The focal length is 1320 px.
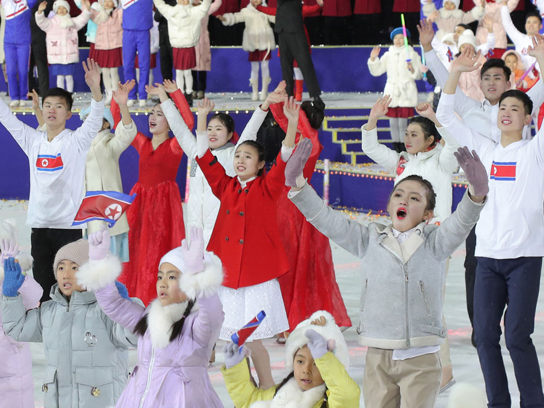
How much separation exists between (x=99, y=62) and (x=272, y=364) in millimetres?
10314

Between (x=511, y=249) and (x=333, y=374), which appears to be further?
(x=511, y=249)

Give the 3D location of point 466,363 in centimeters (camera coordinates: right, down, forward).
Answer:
(125, 103, 870)

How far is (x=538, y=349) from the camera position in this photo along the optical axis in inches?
363

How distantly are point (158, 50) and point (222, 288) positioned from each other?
1201 cm

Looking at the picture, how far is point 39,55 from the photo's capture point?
60.7 ft

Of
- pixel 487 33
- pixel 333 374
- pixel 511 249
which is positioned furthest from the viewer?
pixel 487 33

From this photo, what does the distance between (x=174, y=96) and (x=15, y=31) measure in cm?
984

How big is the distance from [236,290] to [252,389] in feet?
7.53

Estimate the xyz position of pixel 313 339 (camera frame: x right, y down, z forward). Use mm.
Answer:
(147, 478, 4737)

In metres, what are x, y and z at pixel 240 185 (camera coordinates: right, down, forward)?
(-0.17, -0.10, 7.25)

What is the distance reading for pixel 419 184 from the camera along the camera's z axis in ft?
17.9

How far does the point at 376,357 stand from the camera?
209 inches

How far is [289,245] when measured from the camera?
8.27 m

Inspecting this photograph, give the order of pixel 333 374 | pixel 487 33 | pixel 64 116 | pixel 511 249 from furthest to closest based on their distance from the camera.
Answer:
pixel 487 33
pixel 64 116
pixel 511 249
pixel 333 374

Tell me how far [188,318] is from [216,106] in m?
13.4

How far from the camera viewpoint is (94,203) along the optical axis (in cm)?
642

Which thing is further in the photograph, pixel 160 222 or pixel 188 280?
pixel 160 222

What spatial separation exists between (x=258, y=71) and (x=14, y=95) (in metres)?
3.59

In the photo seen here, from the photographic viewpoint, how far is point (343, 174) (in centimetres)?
1671

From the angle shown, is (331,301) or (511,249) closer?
(511,249)

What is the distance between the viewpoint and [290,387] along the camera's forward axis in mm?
4765

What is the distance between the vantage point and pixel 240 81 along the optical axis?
20627 mm
